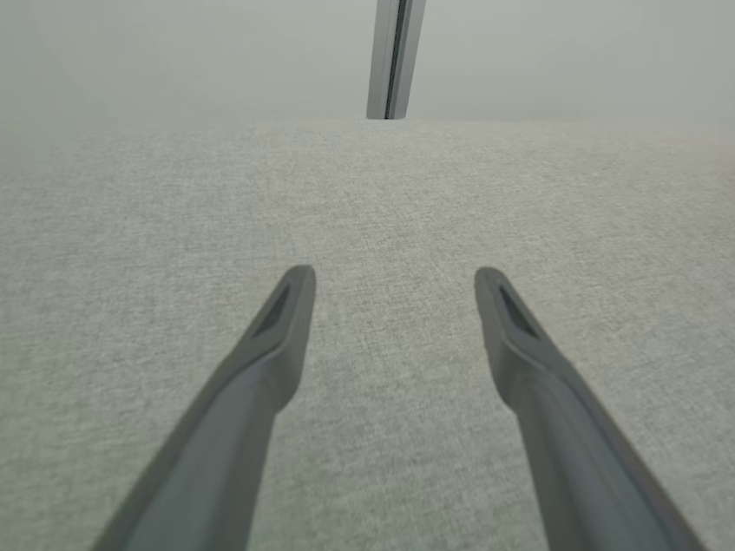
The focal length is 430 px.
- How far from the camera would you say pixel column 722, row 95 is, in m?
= 0.730
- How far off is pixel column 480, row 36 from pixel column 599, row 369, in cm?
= 57.8
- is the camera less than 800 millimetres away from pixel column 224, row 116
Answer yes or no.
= Yes.
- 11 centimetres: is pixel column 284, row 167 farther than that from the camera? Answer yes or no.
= Yes.
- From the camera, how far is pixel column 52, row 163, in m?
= 0.232
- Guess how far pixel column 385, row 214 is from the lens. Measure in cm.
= 21.2
